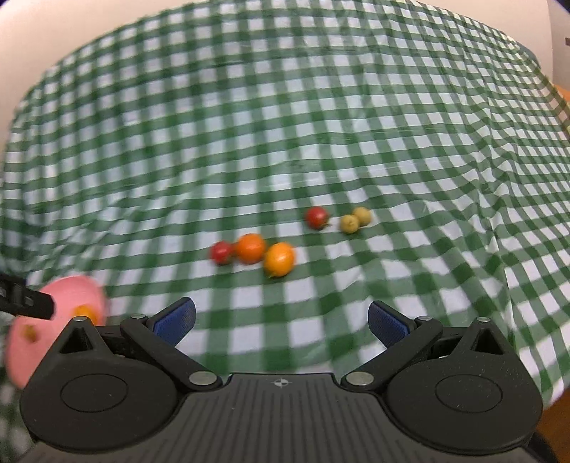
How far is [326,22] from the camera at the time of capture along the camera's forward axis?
477mm

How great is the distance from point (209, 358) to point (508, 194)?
1.795 ft

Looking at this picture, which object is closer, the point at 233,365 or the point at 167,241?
the point at 233,365

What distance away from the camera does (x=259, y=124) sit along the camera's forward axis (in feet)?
1.708

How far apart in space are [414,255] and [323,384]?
12.14 inches

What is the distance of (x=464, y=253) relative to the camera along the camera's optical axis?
11.79 inches

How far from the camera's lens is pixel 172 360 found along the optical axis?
0.206 feet

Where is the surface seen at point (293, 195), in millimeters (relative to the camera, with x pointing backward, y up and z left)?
(-455, 74, -19)

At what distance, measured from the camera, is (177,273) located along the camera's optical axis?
1.137ft

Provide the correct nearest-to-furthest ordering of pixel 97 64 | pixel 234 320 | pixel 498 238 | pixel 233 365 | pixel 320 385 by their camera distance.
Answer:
pixel 320 385, pixel 233 365, pixel 234 320, pixel 498 238, pixel 97 64

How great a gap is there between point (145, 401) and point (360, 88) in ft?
2.048

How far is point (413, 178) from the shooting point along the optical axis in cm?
44.3

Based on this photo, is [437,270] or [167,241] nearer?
[437,270]

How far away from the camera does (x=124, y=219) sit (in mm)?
452

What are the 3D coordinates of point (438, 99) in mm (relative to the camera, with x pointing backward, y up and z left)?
(-489, 330, -367)

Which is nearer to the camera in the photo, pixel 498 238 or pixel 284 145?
pixel 498 238

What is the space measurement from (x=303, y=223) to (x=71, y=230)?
490mm

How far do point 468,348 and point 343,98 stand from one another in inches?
22.27

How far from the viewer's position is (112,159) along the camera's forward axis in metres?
0.496

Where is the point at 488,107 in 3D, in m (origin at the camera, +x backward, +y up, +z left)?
(-0.467, 0.336, -0.526)

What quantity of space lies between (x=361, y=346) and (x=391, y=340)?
140mm

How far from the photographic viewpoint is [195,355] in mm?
245

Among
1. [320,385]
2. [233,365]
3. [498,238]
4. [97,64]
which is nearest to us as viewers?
[320,385]
